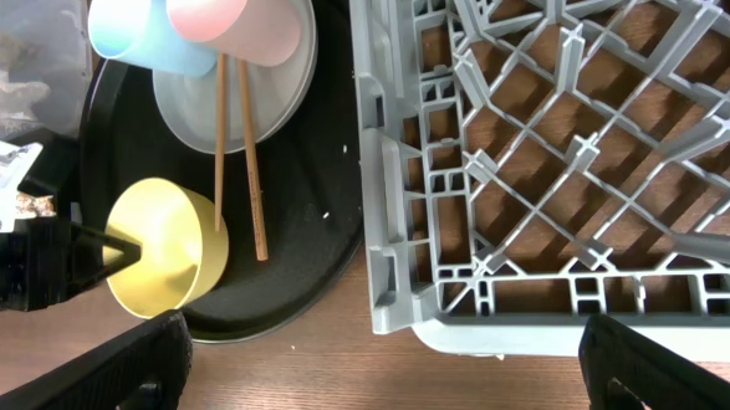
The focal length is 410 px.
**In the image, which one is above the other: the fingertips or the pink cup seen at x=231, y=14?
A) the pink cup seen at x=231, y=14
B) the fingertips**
A

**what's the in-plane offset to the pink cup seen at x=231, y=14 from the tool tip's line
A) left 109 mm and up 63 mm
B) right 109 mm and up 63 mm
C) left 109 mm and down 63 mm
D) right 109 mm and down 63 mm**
A

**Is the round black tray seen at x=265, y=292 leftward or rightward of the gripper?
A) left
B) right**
A

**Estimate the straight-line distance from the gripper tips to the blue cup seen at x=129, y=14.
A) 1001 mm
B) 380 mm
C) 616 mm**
B

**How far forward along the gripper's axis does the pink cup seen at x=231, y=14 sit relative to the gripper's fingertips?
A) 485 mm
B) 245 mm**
B

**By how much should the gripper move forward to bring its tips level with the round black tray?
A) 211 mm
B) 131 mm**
A

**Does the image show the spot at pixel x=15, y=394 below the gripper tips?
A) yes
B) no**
A

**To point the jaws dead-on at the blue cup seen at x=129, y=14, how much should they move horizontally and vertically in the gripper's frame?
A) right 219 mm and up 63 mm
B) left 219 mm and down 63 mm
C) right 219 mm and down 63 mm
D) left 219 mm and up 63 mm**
D

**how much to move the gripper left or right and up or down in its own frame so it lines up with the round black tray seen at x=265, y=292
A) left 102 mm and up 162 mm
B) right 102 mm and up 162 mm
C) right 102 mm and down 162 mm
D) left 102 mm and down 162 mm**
D

